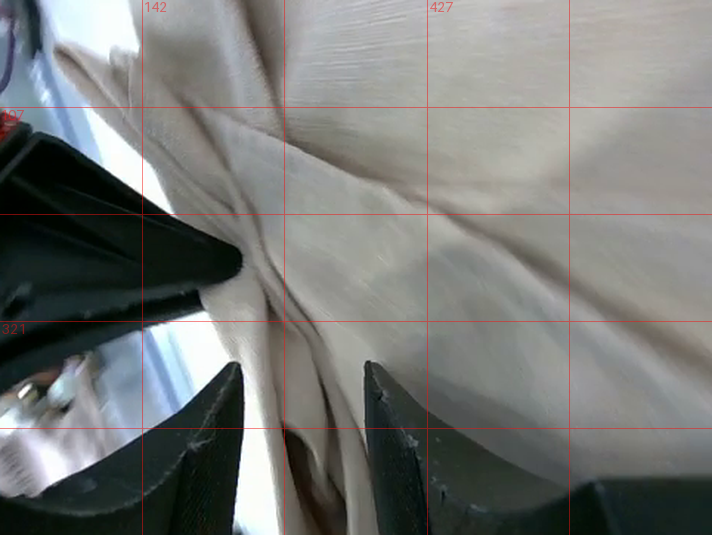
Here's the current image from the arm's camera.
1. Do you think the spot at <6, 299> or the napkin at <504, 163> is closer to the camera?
the napkin at <504, 163>
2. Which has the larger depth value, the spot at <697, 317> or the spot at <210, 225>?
the spot at <210, 225>
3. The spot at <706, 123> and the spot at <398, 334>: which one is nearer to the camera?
the spot at <706, 123>
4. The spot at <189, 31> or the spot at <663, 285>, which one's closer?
the spot at <663, 285>
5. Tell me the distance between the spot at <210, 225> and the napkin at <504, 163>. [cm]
13.3 centimeters
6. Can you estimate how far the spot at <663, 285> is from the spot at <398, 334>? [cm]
7.2 centimeters
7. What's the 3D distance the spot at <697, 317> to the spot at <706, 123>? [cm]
2.7 centimeters
